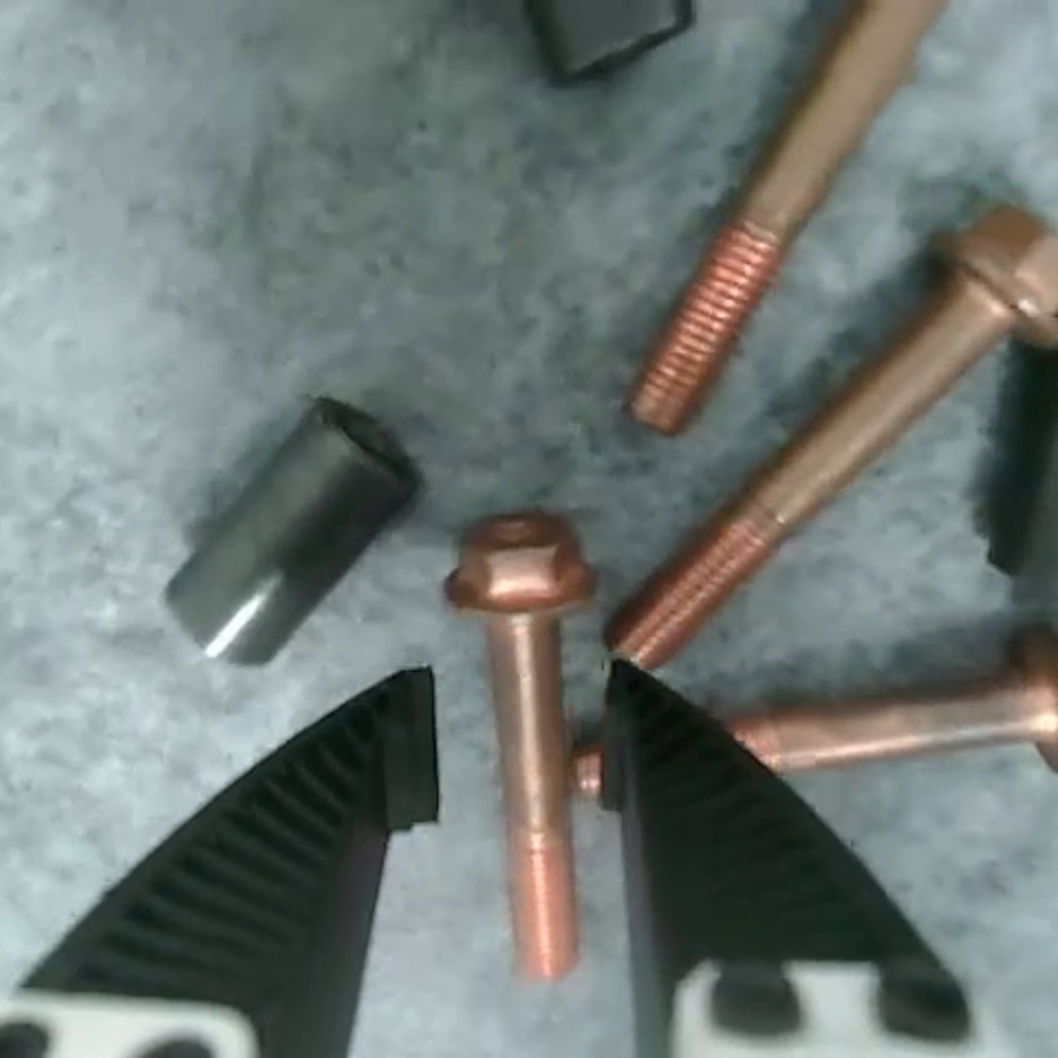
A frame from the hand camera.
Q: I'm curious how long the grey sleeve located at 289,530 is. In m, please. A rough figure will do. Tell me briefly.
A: Measured end to end, the grey sleeve located at 289,530 is approximately 0.04 meters.
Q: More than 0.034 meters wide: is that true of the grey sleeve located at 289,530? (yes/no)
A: No.
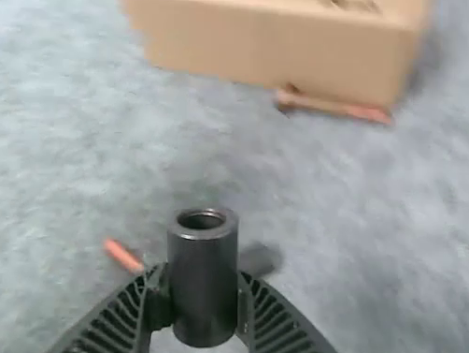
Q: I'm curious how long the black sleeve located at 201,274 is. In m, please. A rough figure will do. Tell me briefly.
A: Measured end to end, the black sleeve located at 201,274 is approximately 0.04 meters.
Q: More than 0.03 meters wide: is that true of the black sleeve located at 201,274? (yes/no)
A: No.
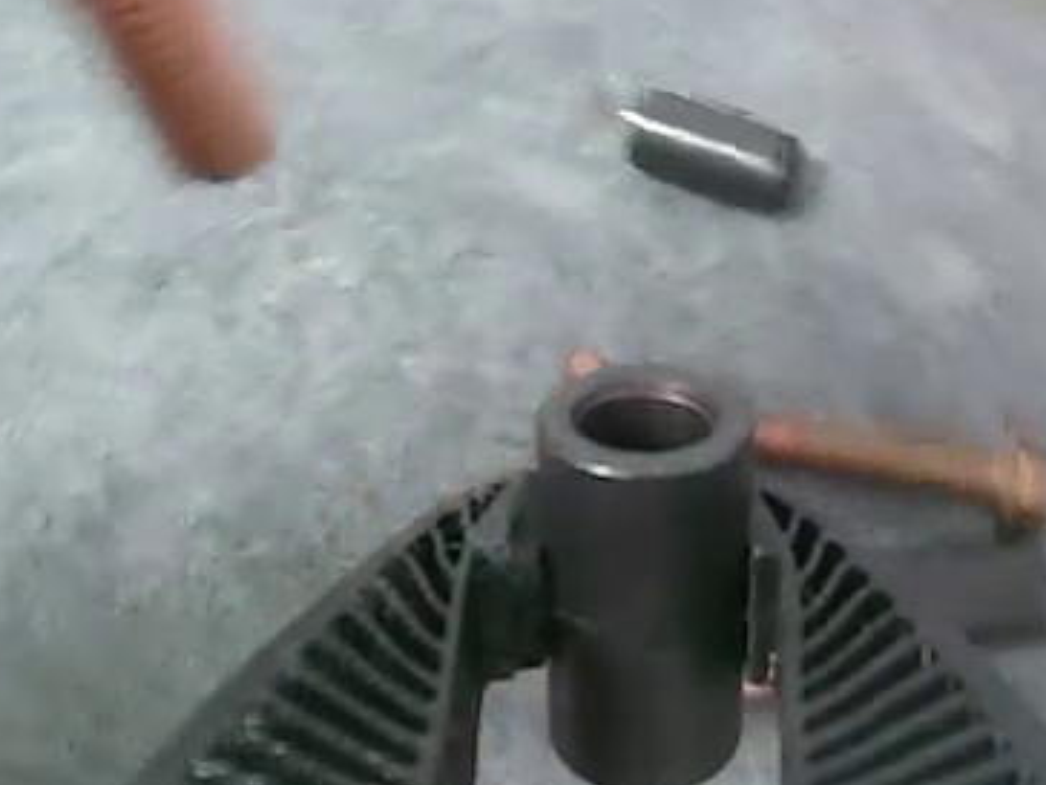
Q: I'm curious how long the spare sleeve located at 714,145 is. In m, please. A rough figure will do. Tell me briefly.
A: Measured end to end, the spare sleeve located at 714,145 is approximately 0.04 meters.
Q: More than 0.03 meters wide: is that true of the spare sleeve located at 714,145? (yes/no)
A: No.
